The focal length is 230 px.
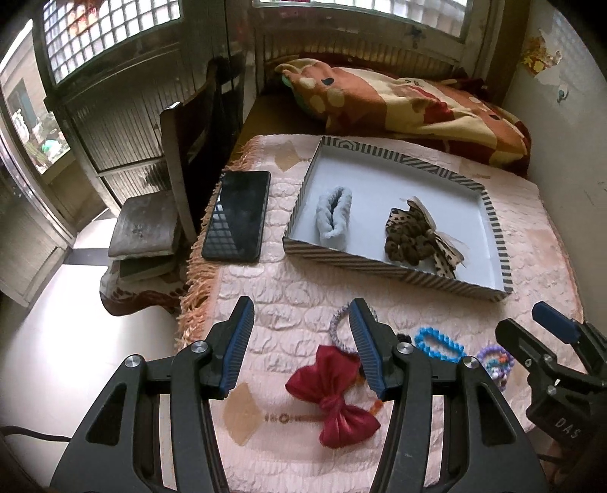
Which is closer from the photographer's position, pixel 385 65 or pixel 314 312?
pixel 314 312

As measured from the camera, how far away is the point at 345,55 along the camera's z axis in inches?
19.06

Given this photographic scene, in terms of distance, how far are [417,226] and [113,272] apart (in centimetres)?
91.4

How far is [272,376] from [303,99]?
17.31 inches

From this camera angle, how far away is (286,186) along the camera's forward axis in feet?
1.13

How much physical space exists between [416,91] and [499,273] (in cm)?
40.3

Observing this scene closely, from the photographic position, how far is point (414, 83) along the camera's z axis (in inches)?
17.04

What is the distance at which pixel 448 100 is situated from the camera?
38.5cm

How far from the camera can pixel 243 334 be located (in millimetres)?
100

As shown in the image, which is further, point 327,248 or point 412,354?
point 327,248

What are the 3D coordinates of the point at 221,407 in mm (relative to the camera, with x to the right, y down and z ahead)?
(-79, 160, 185)

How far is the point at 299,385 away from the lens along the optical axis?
0.581ft

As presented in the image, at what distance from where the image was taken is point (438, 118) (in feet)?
1.21

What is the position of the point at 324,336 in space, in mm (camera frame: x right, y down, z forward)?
(26, 94, 234)

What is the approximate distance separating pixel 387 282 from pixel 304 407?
0.17m

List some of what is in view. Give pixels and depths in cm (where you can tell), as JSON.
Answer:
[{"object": "dark wooden chair", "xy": [190, 167], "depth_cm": 39.7}, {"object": "blue bead bracelet", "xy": [437, 345]}, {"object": "striped tray", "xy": [379, 266], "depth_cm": 24.6}, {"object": "pale blue scrunchie", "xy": [335, 216], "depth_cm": 26.3}, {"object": "red bow", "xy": [333, 391], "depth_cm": 18.5}, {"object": "patterned blanket", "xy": [409, 110], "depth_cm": 35.4}]

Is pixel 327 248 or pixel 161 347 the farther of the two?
pixel 161 347

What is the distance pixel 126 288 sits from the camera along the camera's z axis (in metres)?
0.64
